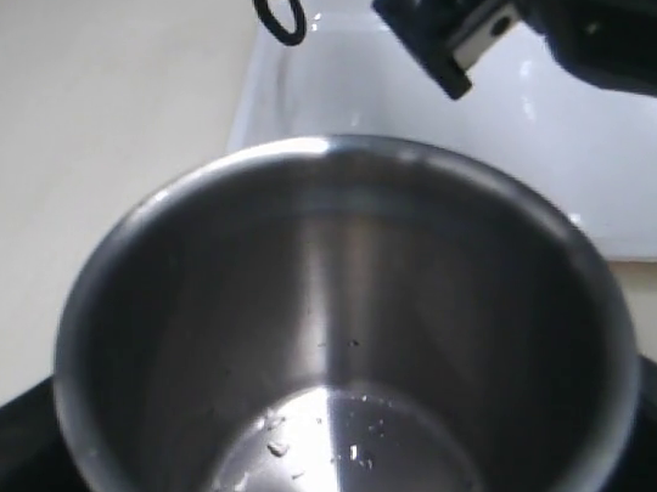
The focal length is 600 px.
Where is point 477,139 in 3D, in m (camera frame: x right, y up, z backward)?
(0.062, 0.045, -0.250)

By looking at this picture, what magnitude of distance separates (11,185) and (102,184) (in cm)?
3.3

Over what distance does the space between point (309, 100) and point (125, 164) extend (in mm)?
86

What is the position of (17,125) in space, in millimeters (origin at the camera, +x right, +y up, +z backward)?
(-130, 50, -248)

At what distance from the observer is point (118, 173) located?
0.228 metres

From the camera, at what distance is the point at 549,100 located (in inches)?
10.72

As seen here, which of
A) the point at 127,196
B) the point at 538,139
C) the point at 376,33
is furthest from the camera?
the point at 376,33

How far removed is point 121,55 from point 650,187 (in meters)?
0.244

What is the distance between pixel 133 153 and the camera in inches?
9.33

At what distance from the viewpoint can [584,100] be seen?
27.3cm

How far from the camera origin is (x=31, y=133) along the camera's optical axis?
0.802 feet

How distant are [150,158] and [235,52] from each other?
92mm

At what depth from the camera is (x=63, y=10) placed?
1.065 ft

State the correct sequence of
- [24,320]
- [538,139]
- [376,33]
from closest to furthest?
[24,320] < [538,139] < [376,33]

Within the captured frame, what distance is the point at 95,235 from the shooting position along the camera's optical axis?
0.673 ft

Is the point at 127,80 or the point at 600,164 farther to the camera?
the point at 127,80

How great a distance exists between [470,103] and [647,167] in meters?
0.076

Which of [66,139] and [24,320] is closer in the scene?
[24,320]

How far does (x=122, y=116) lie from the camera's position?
10.06 inches

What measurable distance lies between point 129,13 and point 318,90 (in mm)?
131

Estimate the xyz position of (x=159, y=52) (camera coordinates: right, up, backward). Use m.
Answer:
(-0.084, 0.097, -0.295)

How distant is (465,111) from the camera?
26.4 cm

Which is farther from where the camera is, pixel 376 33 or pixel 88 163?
pixel 376 33
